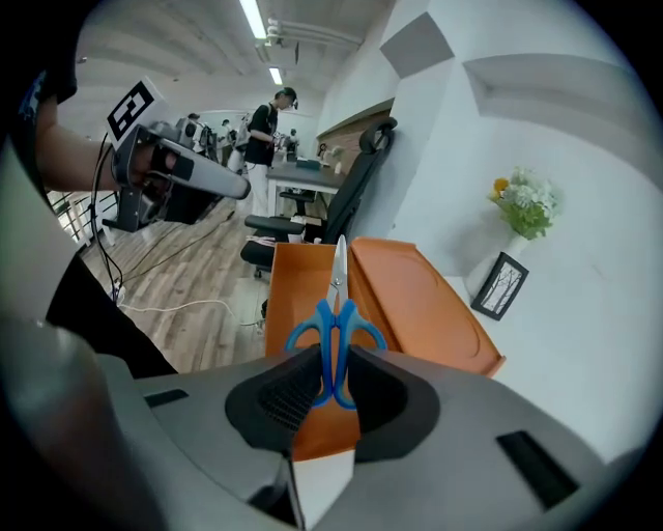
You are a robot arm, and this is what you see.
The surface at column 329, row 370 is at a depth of 9.9 centimeters.
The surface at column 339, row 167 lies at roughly 190.2 centimeters from the camera.
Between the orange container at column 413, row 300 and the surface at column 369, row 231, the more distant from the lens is the surface at column 369, row 231.
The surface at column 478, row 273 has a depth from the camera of 36.8 centimeters.
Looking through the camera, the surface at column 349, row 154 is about 205.5 centimeters away.
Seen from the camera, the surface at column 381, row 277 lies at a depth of 22.1 centimeters.
